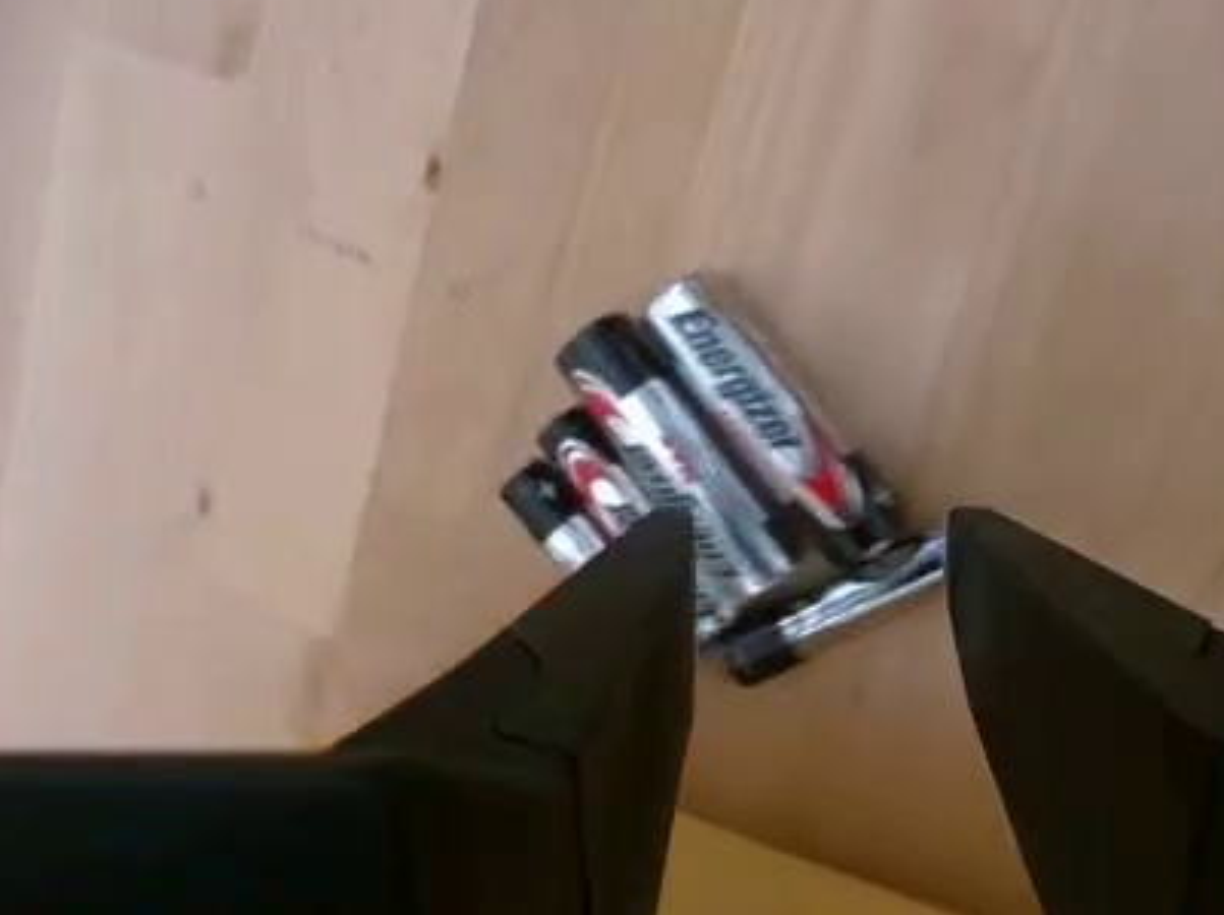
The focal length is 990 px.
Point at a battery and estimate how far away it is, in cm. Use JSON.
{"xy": [779, 437], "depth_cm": 14.7}
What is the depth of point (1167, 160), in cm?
13.5
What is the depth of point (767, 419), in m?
0.147
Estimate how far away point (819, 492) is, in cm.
14.5
